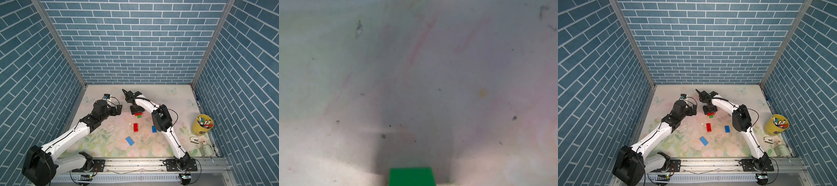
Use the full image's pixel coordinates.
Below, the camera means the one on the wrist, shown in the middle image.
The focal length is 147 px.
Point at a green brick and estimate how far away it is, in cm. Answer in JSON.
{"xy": [411, 178], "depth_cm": 10.4}
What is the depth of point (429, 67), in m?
0.091
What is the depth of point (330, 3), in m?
0.077
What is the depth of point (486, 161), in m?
0.116
